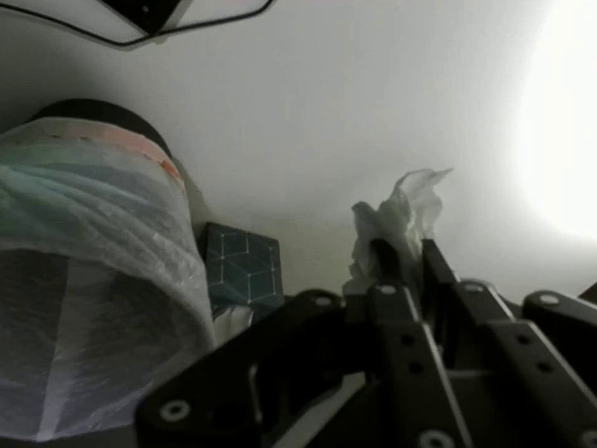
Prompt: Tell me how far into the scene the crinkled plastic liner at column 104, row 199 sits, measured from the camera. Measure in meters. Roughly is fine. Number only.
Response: 0.35

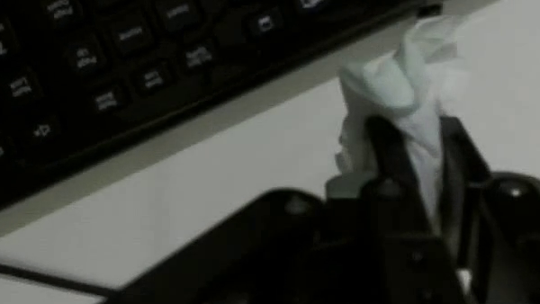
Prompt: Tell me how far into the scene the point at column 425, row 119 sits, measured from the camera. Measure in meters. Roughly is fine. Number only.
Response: 0.16

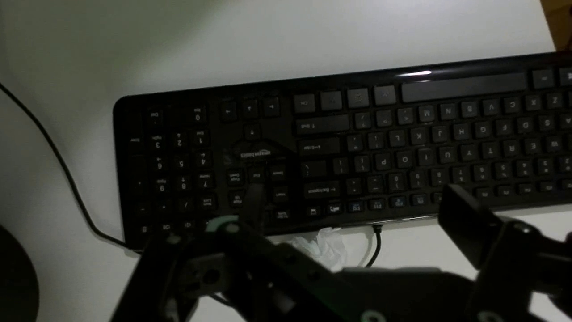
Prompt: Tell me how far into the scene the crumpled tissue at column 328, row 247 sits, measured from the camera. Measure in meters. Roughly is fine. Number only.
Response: 0.29

